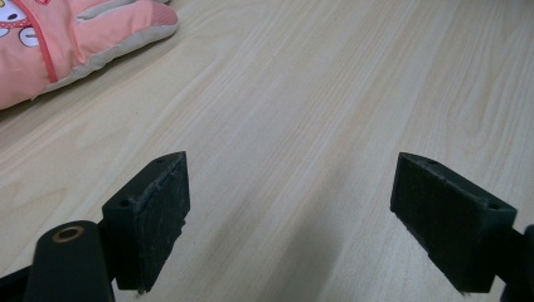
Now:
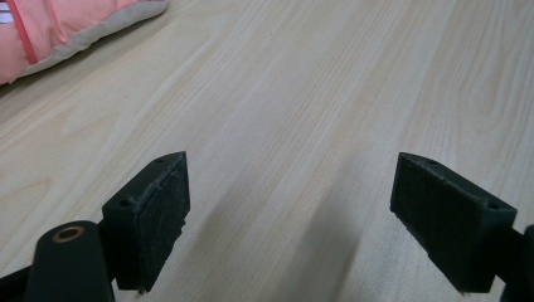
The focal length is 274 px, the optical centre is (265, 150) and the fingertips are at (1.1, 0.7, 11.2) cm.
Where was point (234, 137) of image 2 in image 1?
[236, 153]
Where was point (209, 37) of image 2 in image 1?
[215, 58]
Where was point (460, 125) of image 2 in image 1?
[448, 145]
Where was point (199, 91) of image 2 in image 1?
[204, 109]
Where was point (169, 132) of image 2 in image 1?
[175, 147]
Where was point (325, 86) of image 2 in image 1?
[322, 106]
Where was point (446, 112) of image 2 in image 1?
[435, 133]
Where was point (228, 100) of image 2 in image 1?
[231, 118]
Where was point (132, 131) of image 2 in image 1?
[142, 146]
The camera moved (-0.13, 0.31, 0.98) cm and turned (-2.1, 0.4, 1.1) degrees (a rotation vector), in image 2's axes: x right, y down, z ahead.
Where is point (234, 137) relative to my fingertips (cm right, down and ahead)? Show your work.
Match in image 1: (236, 153)
Lens distortion: small
Without the rotation = (236, 153) rotated by (2.1, -0.4, -1.1) degrees = (234, 144)
Parallax in y = 144 - 137 = 7 px, too small to triangulate
Depth ≈ 13.4 cm
Right of the camera = (x - centre x) · depth / focal length = (234 - 265) · 13.4 / 274 = -1.5 cm
Down from the camera = (y - centre y) · depth / focal length = (137 - 150) · 13.4 / 274 = -0.6 cm
From the fingertips = (right, down, depth) - fingertips = (-1.5, -0.6, 13.4) - (1.1, 0.7, 11.2) = (-2.6, -1.3, 2.2) cm
Would closing now pinch that exact spot? no
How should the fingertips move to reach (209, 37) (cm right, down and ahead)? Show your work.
Match in image 1: (215, 58)
Lens distortion: small
Without the rotation = (215, 58) rotated by (2.1, -0.4, -1.1) degrees = (210, 48)
Parallax in y = 48 - 37 = 11 px
Pixels from centre = 48 - 150 = -102 px
Depth = (focal length · move down - pixels from centre · move ahead) / parallax = (274 · 0.31 - (-102) · 0.98) / 11 = (84.94 - (-99.96)) / 11 = 184.9 / 11 = 16.8 cm
Right of the camera = (x - centre x) · depth / focal length = (209 - 265) · 16.8 / 274 = -3.4 cm
Down from the camera = (y - centre y) · depth / focal length = (37 - 150) · 16.8 / 274 = -6.9 cm
From the fingertips = (right, down, depth) - fingertips = (-3.4, -6.9, 16.8) - (1.1, 0.7, 11.2) = (-4.5, -7.6, 5.6) cm
Would closing now pinch that exact spot? no
